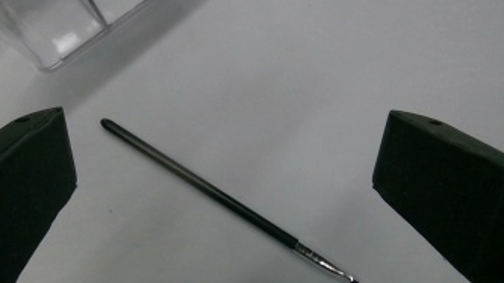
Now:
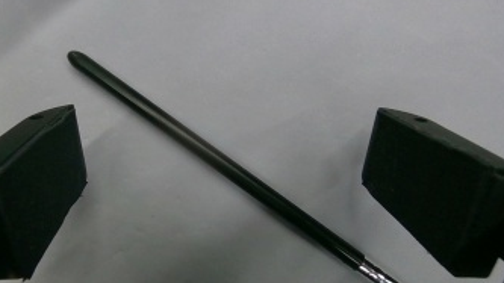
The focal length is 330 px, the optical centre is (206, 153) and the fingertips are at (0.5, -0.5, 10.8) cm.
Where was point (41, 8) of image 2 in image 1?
[83, 92]
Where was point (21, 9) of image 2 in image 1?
[70, 95]
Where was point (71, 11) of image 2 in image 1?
[102, 93]
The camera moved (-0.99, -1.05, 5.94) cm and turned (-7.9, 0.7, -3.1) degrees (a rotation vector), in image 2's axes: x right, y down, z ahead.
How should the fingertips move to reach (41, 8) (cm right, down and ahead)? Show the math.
In image 1: (83, 92)
Lens distortion: small
With the camera's turn undone = (83, 92) rotated by (7.9, -0.7, 3.1) degrees = (79, 36)
Shift in x = 79 - 41 = 38 px
Pixels from centre = 79 - 206 = -127 px
Depth = (focal length * move right - pixels from centre * move ahead) / shift = (330 * (-0.99) - (-127) * 5.94) / 38 = (-326.7 - (-754.38)) / 38 = 427.68 / 38 = 11.3 cm
Right of the camera = (x - centre x) * depth / focal length = (41 - 206) * 11.3 / 330 = -5.7 cm
Down from the camera = (y - centre y) * depth / focal length = (8 - 153) * 11.3 / 330 = -5.0 cm
Offset = (right, down, depth) - fingertips = (-5.7, -5.0, 11.3) - (0.5, -0.5, 10.8) = (-6.2, -4.5, 0.5) cm
Between the fingers? no
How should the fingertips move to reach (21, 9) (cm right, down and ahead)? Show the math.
In image 1: (70, 95)
Lens distortion: small
With the camera's turn undone = (70, 95) rotated by (7.9, -0.7, 3.1) degrees = (65, 38)
Shift in x = 65 - 21 = 44 px
Pixels from centre = 65 - 206 = -141 px
Depth = (focal length * move right - pixels from centre * move ahead) / shift = (330 * (-0.99) - (-141) * 5.94) / 44 = (-326.7 - (-837.54)) / 44 = 510.84 / 44 = 11.6 cm
Right of the camera = (x - centre x) * depth / focal length = (21 - 206) * 11.6 / 330 = -6.5 cm
Down from the camera = (y - centre y) * depth / focal length = (9 - 153) * 11.6 / 330 = -5.1 cm
Offset = (right, down, depth) - fingertips = (-6.5, -5.1, 11.6) - (0.5, -0.5, 10.8) = (-7.0, -4.6, 0.8) cm
Between the fingers? no
